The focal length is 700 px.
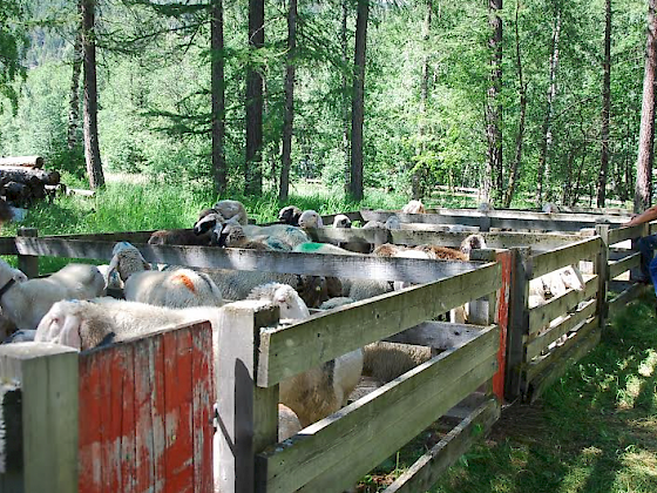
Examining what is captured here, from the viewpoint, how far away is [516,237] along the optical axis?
27.6ft

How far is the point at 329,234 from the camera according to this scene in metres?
9.05

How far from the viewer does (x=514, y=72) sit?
3377 centimetres

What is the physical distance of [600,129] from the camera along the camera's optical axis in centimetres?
3482

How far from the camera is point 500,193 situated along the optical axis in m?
25.0

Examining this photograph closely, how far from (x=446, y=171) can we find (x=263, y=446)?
31.7 metres

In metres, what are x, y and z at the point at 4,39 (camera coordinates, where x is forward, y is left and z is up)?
(15.45, 7.12, 4.54)

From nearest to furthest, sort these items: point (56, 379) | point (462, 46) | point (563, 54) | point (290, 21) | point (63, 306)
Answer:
1. point (56, 379)
2. point (63, 306)
3. point (290, 21)
4. point (462, 46)
5. point (563, 54)

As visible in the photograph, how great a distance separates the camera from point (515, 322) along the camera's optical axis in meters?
6.04

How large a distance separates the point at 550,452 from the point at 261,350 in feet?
11.5

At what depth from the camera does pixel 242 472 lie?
8.80ft

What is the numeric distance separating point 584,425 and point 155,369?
479 centimetres

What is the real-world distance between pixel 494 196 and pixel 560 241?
16.8 m

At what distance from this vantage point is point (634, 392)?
6.80 metres

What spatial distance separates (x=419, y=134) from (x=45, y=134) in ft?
205

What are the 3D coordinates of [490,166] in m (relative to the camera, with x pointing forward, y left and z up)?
(23.91, -5.53, 2.73)

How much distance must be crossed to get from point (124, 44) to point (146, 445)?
20.8 meters

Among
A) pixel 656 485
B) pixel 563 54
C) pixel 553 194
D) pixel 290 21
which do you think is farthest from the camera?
pixel 553 194

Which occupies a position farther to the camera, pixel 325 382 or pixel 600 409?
pixel 600 409

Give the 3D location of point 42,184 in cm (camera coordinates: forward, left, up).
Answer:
(1742, 707, 152)

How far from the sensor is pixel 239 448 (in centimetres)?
269

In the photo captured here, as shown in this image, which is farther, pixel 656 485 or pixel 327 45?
pixel 327 45

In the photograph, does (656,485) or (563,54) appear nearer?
(656,485)
